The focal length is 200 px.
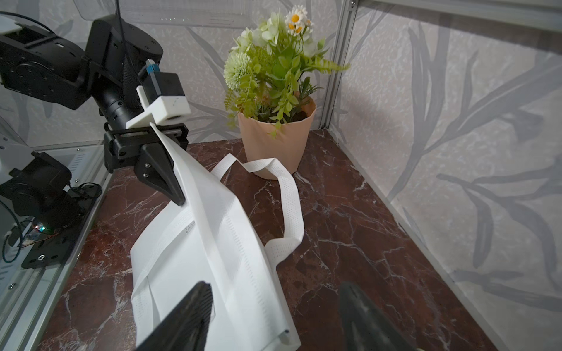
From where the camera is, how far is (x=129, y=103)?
26.9cm

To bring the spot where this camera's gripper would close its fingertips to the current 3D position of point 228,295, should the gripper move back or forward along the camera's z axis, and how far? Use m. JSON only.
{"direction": "forward", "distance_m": 0.065}

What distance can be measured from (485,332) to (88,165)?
3.222 feet

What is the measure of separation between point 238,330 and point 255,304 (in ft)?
0.068

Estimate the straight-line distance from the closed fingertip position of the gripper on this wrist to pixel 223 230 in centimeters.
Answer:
10.2

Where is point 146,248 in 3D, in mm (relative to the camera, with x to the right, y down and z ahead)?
(-179, 93, 276)

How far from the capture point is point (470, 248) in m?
0.376

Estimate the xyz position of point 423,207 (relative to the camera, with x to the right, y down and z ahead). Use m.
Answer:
(0.347, 0.067, 0.460)

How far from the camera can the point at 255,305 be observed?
15.1 cm

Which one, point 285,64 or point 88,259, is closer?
point 285,64

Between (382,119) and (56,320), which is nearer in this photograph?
(56,320)

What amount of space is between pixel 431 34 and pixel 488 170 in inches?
10.51

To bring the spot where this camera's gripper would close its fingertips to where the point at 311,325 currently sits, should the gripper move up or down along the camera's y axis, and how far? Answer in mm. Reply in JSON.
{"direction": "down", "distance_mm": 184}

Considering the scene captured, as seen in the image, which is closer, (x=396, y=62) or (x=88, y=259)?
(x=88, y=259)

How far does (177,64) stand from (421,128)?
667mm

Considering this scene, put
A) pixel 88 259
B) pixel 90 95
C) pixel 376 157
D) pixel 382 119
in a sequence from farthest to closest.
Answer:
pixel 376 157, pixel 382 119, pixel 88 259, pixel 90 95

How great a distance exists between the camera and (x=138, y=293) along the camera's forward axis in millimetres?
278

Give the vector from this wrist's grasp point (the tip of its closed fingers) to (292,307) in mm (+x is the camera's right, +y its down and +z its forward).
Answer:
(32, 166, 256)

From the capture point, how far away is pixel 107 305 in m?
0.341

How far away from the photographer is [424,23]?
1.325 ft

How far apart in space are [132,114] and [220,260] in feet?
0.748

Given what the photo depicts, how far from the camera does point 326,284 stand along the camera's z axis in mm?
380

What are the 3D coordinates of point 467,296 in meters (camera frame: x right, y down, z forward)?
(0.380, 0.220, 0.389)

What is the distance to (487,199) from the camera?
34.5cm

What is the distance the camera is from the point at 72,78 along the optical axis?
25.0 cm

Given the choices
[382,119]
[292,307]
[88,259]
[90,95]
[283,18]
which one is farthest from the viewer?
[382,119]

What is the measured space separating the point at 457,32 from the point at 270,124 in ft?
1.213
